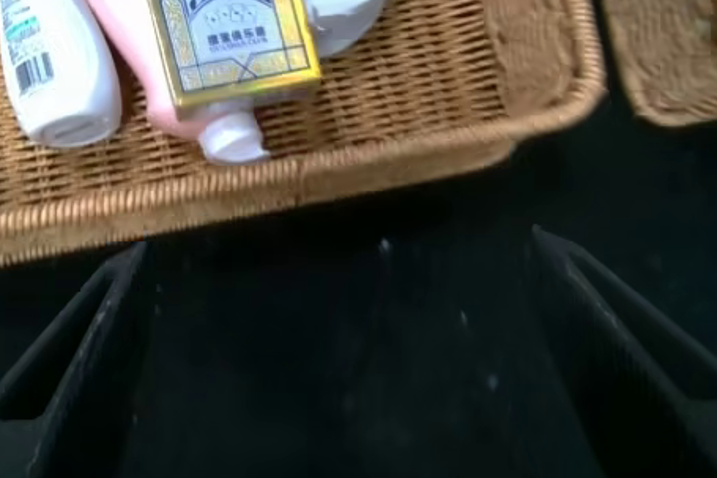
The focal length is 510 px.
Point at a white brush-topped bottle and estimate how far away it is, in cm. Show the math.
Position in the image: (60, 73)
Edges: (3, 73), (111, 55)
Size in pixels = √((111 − 3)² + (73 − 55)²) = 109 px
Real size ≈ 4.5 cm
Depth = focal length × real size ÷ size in pixels = 510 × 4.5 ÷ 109 = 21.1 cm
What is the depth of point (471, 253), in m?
0.270
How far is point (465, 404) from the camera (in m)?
0.260
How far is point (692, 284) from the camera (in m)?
0.284
